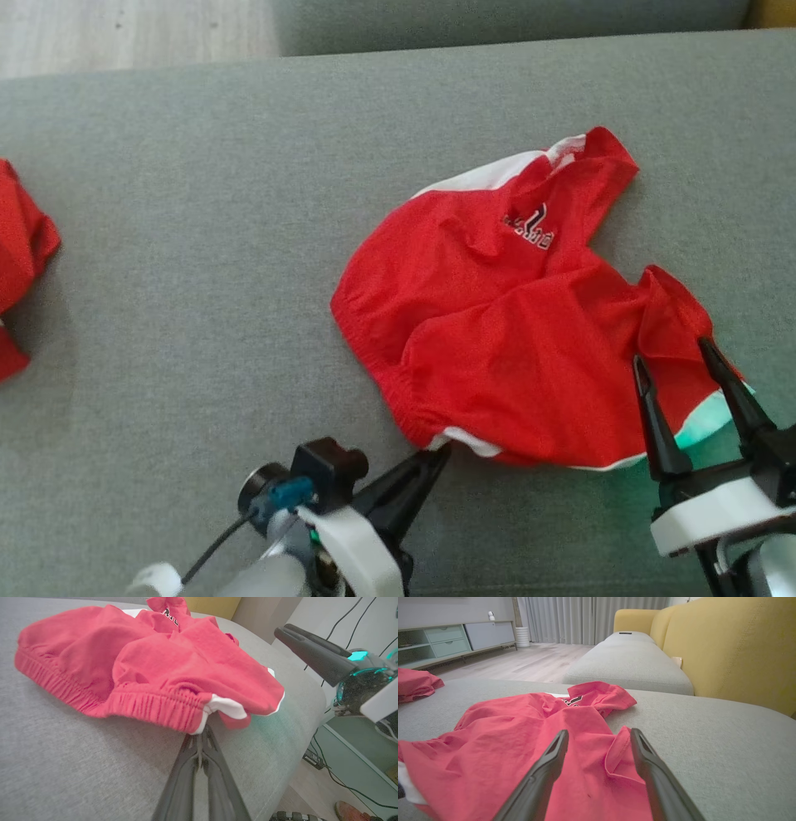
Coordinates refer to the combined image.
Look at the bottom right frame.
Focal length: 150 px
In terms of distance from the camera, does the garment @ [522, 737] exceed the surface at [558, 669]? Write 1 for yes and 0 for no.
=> 0
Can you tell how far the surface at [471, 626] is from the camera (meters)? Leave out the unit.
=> 1.93
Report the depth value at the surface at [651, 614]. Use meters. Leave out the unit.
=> 2.35
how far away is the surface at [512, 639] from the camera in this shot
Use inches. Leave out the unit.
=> 107
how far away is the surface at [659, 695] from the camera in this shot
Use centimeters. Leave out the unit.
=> 39
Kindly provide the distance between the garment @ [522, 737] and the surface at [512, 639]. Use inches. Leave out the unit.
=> 130
